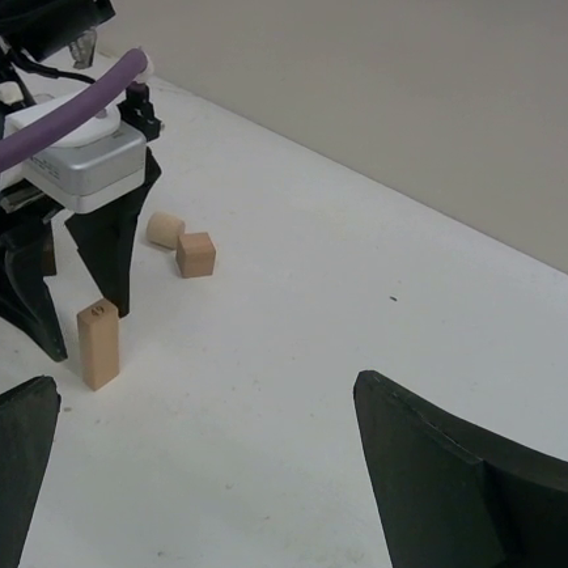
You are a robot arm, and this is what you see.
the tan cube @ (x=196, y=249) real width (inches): 1.4
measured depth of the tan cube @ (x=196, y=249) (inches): 18.8
